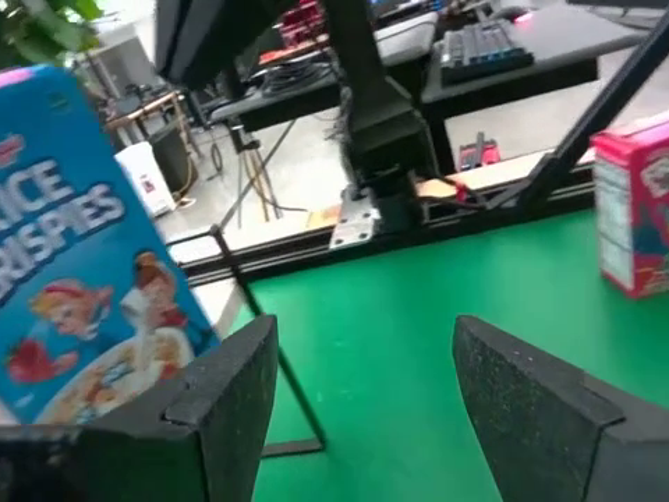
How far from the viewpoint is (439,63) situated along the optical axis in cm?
90.5

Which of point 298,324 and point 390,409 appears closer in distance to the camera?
point 390,409

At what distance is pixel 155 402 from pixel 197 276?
550 mm

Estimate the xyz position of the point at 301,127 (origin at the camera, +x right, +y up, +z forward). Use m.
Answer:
(-0.324, 1.213, 4.454)

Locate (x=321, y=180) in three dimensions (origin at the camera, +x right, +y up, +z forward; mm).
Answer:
(-91, 476, 3073)

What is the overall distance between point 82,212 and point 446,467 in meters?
0.246

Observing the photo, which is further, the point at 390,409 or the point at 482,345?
the point at 390,409

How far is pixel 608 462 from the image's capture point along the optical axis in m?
0.057

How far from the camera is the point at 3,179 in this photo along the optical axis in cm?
12.5

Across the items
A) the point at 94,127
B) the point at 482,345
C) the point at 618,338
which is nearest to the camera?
the point at 482,345

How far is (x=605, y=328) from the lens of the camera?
32.5 cm

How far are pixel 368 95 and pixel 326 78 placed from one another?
1.606ft

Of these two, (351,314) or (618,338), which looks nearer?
(618,338)

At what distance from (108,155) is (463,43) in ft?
3.206

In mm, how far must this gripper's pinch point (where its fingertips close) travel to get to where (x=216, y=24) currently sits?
96

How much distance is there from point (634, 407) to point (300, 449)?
0.948 feet

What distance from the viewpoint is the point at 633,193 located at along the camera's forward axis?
29.9cm

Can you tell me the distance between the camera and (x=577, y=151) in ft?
1.437

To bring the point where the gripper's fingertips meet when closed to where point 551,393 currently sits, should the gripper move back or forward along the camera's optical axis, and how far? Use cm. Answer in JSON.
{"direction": "back", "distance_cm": 4.1}

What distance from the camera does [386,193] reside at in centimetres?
49.1

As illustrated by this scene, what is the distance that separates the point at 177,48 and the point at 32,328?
0.305ft

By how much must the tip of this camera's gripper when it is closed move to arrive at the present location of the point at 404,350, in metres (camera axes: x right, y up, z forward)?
(0.050, -0.062, 0.263)

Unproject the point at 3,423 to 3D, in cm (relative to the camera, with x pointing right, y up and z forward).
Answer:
(-9.6, -5.0, 12.8)

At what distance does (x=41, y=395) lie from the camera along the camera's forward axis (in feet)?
0.429

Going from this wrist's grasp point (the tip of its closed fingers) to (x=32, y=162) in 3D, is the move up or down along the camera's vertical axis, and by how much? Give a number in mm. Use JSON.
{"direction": "up", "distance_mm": 46}

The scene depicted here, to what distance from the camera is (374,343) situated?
0.392 meters

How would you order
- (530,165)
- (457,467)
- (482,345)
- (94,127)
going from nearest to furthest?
(482,345)
(94,127)
(457,467)
(530,165)
